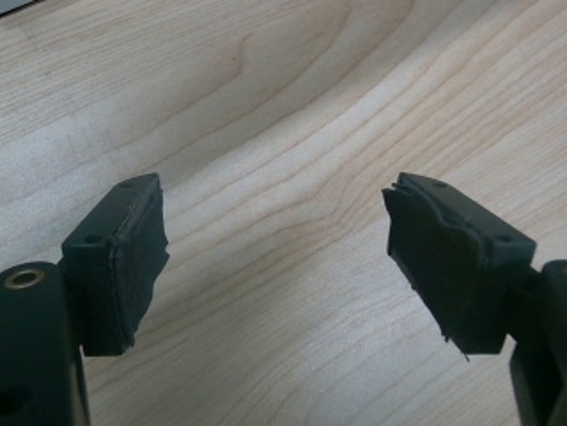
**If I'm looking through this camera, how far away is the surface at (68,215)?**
12.1 cm

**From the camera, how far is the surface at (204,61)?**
14.2 cm

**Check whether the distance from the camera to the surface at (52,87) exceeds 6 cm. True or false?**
true

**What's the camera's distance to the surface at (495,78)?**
16.8 cm

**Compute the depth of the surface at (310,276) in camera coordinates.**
13.4 cm

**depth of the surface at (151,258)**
9.3 cm

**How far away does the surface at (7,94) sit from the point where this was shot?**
12.4 cm

